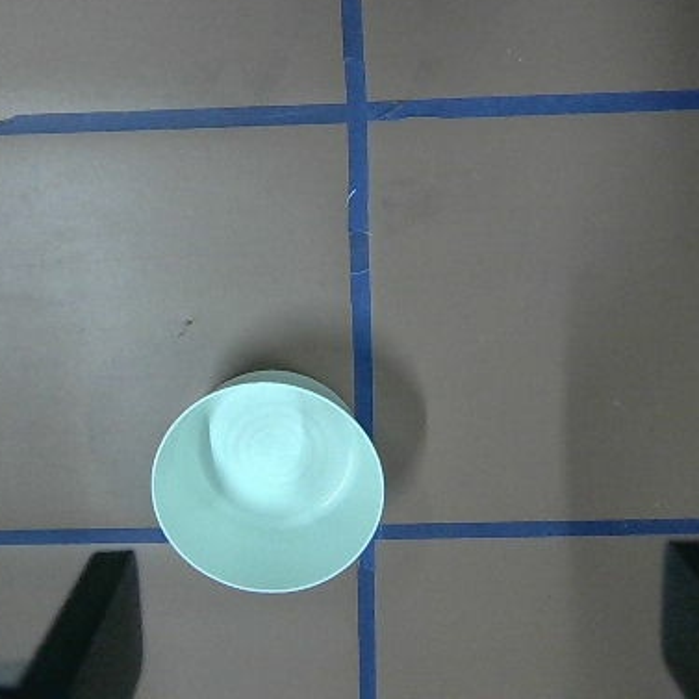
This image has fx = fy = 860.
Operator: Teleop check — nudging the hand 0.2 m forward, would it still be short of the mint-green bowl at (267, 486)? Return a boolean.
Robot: true
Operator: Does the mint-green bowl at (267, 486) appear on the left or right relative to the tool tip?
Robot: left
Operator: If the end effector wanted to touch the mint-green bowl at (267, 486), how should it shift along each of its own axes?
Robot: left 0.050 m / down 0.103 m / forward 0.310 m
